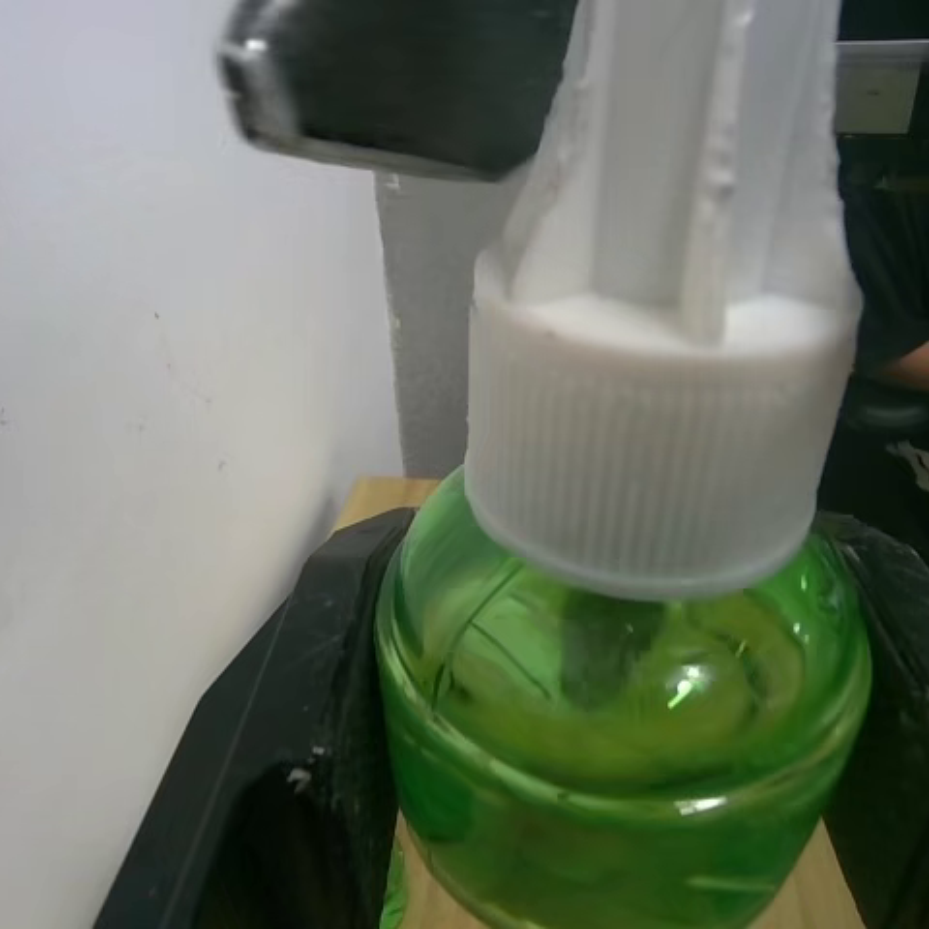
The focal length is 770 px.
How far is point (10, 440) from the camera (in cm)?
23.6
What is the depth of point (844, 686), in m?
0.06
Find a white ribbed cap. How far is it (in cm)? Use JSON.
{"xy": [666, 314], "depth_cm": 5.4}
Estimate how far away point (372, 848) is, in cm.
6.4
